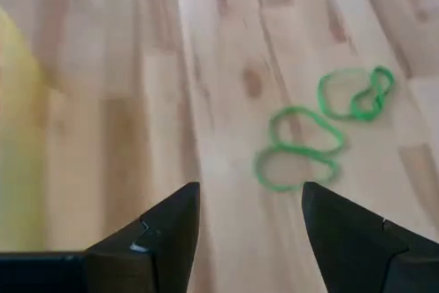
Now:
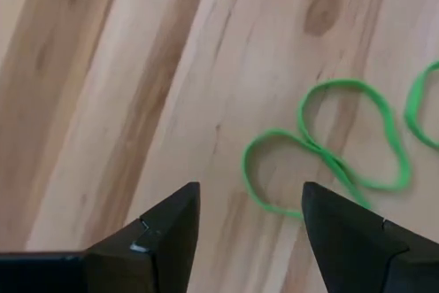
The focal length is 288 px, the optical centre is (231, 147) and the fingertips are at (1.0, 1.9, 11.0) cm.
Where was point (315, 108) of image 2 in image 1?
[277, 129]
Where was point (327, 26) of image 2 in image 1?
[260, 90]
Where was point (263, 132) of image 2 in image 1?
[257, 151]
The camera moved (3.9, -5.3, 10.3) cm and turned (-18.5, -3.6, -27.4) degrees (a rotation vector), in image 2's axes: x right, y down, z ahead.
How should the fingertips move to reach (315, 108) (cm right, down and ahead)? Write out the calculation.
In image 1: (277, 129)
Lens distortion: small
Without the rotation = (277, 129) rotated by (18.5, 3.6, 27.4) degrees = (325, 64)
Disparity in y = 64 - 108 = -44 px
Pixels from centre = 64 - 147 = -83 px
Depth = (focal length * move down - pixels from centre * move ahead) / disparity = (288 * (-5.3) - (-83) * 10.3) / (-44) = (-1526.4 - (-854.9)) / (-44) = -671.5 / (-44) = 15.3 cm
Right of the camera = (x - centre x) * depth / focal length = (315 - 231) * 15.3 / 288 = 4.5 cm
Down from the camera = (y - centre y) * depth / focal length = (108 - 147) * 15.3 / 288 = -2.1 cm
Offset = (right, down, depth) - fingertips = (4.5, -2.1, 15.3) - (1.0, 1.9, 11.0) = (3.5, -4.0, 4.3) cm
If I closed now, would that point be between the fingertips? no
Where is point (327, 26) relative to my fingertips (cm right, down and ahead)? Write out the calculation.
In image 1: (260, 90)
Lens distortion: small, but the point shifts too little to triangulate reliably
Depth by eye ≈ 15.7 cm
Right of the camera = (x - centre x) * depth / focal length = (327 - 231) * 15.7 / 288 = 5.2 cm
Down from the camera = (y - centre y) * depth / focal length = (26 - 147) * 15.7 / 288 = -6.6 cm
Offset = (right, down, depth) - fingertips = (5.2, -6.6, 15.7) - (1.0, 1.9, 11.0) = (4.2, -8.5, 4.7) cm
If I closed now, would that point be between the fingertips? no
